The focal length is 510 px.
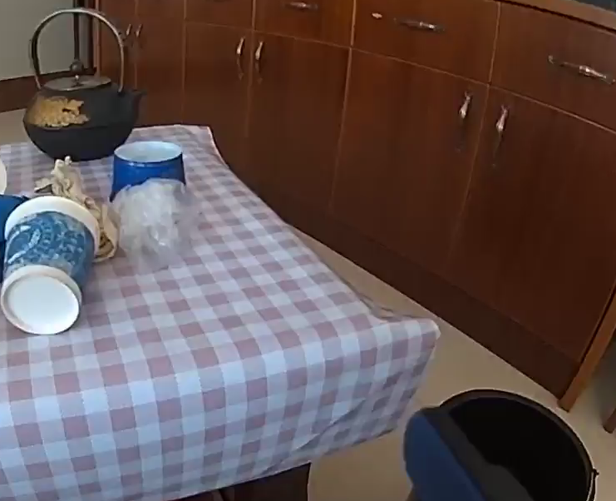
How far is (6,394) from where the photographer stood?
250 mm

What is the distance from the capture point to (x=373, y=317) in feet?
1.223

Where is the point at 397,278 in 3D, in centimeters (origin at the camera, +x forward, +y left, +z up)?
(128.0, -23.0, -6.9)

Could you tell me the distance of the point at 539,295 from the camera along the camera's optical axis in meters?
0.999

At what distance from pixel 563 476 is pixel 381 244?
31.30 inches

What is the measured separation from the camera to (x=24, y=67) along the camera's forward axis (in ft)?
7.771

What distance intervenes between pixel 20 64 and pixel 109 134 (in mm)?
2375

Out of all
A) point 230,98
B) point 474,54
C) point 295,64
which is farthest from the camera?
point 230,98

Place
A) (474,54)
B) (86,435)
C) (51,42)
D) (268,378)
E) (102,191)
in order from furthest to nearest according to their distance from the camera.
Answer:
(51,42)
(474,54)
(102,191)
(268,378)
(86,435)

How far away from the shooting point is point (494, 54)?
93.3cm

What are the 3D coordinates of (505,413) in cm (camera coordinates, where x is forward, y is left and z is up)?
(64.4, -28.2, -21.6)

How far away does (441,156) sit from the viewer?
3.605 feet

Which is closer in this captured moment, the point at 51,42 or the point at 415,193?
the point at 415,193

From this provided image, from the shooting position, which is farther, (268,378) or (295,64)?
(295,64)

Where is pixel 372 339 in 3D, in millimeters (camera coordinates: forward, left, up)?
(361, -47, -63)

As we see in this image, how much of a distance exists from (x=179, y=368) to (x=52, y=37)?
2783mm

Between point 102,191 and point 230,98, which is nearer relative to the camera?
point 102,191

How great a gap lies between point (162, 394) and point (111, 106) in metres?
0.404

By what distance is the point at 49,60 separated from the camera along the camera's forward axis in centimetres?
245.1

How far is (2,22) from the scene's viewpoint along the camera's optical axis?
2165 mm

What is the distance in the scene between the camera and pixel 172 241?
0.390 m

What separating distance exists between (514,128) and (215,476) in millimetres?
879

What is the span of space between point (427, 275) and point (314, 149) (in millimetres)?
458
